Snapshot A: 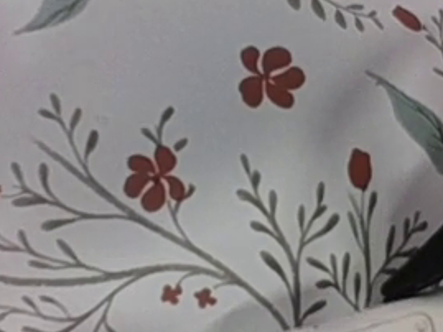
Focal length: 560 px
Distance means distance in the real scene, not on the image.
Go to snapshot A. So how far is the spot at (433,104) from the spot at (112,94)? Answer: Roughly 8.1 cm.
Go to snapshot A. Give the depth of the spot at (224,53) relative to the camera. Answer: About 12.4 cm from the camera.
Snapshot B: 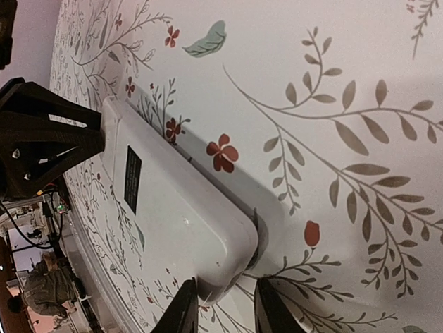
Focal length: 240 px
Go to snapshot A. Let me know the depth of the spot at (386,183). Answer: The depth is 12.6 cm.
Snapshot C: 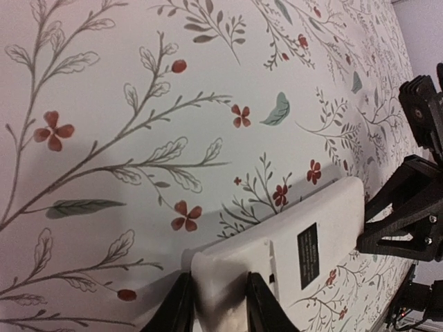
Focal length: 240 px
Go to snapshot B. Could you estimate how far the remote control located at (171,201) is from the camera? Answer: 9.6 cm from the camera.
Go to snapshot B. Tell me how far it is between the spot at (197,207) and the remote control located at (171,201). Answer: They're about 1.5 cm apart.
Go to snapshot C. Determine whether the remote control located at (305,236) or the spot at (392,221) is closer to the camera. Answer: The remote control located at (305,236) is closer.
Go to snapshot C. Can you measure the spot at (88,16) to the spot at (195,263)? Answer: That's roughly 11.1 cm.
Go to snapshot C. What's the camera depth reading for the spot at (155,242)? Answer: That's 8.9 cm.
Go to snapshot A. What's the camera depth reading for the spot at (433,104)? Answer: Somewhere near 13.7 cm.
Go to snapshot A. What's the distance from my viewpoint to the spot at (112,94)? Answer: The camera is 11.3 cm from the spot at (112,94).
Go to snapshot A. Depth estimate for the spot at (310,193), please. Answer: Its depth is about 11.9 cm.
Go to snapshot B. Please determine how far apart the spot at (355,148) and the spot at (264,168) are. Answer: 3.4 cm or so.
